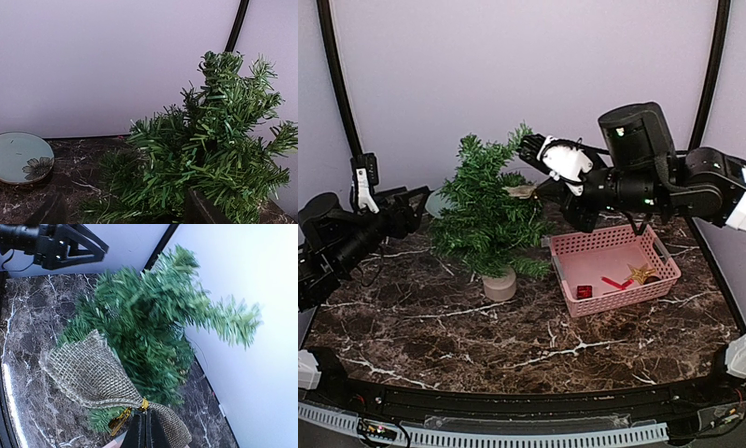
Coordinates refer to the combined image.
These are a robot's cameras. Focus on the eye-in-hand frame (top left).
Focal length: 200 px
Operator: Would you need to slide right to line up with the tree @ (214, 143)?
a) No b) Yes
Robot: b
Operator: Please estimate how far the tree @ (214, 143) lies ahead of the gripper tips along its pointing axis.
a) 95 mm b) 57 mm
Robot: b
